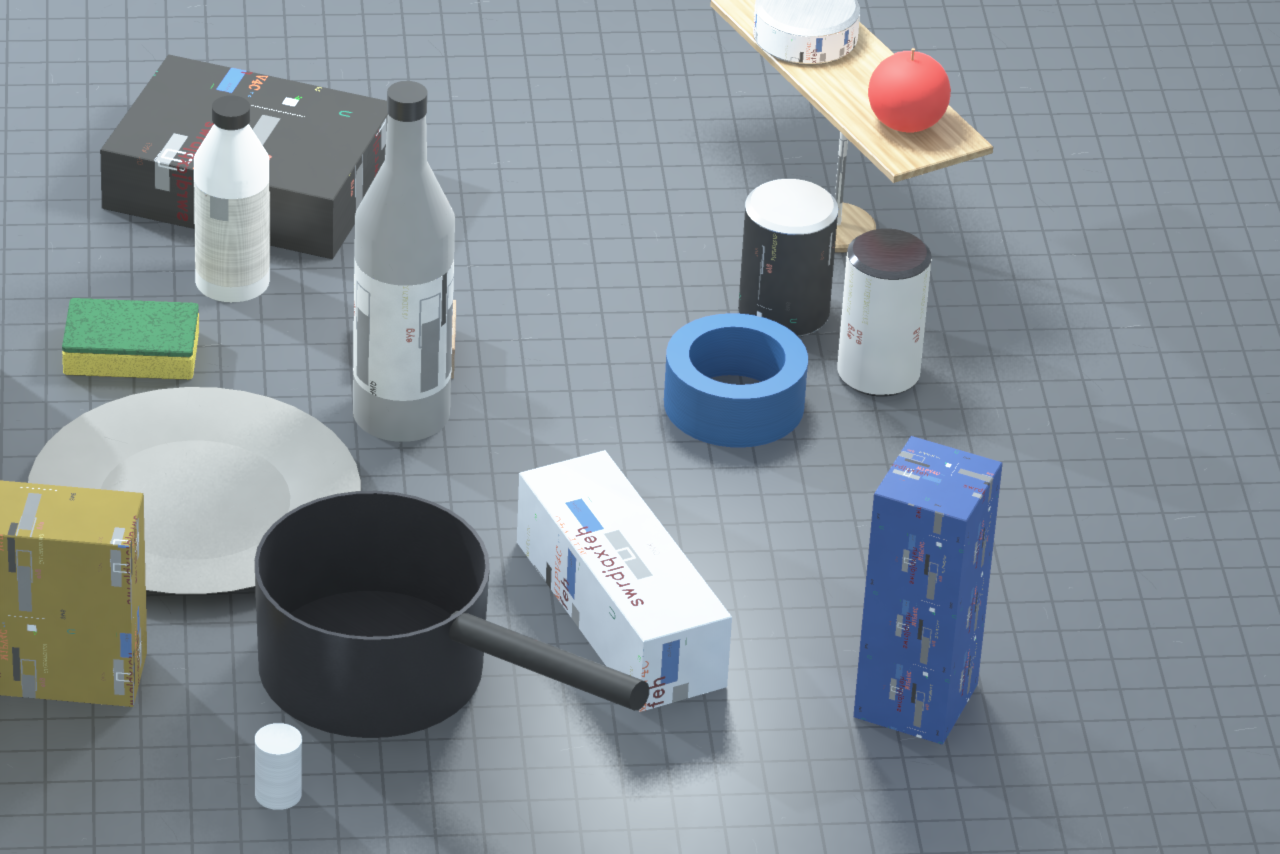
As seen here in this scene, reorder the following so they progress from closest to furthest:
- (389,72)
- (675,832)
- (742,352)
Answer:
(675,832)
(742,352)
(389,72)

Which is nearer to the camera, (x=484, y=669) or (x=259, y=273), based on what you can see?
(x=484, y=669)

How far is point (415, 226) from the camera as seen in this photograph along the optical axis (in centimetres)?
374.6

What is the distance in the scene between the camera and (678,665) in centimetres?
361.0

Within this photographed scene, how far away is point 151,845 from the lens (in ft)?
11.435

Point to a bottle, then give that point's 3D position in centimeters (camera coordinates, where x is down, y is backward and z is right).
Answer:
(403, 284), at (-10.8, -377.0, -17.9)

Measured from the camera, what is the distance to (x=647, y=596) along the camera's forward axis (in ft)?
11.873

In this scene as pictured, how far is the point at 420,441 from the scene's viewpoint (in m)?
3.863

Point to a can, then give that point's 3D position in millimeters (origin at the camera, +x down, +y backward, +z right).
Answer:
[807,29], at (-320, -3997, 135)

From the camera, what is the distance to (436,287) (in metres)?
3.784

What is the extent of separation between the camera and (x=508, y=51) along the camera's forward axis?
4303 mm

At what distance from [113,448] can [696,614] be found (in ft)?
1.680

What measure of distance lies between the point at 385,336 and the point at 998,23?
0.817 metres

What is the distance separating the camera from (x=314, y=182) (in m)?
4.030

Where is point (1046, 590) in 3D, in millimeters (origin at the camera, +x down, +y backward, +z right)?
(123, -3752, 307)

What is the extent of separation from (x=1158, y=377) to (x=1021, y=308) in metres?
0.136

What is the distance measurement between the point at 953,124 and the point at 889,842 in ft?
2.283

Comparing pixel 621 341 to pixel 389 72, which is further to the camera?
pixel 389 72

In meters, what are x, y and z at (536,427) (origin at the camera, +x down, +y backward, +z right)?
(0.000, -3.884, -0.081)
